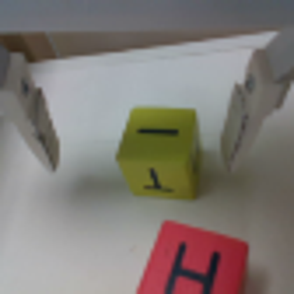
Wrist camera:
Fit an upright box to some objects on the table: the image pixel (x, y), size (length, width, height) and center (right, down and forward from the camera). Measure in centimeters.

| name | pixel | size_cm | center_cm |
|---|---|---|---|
| yellow letter block | [159, 152] | [3.4, 3.2, 3.9] | [0.9, 0.5, 19.0] |

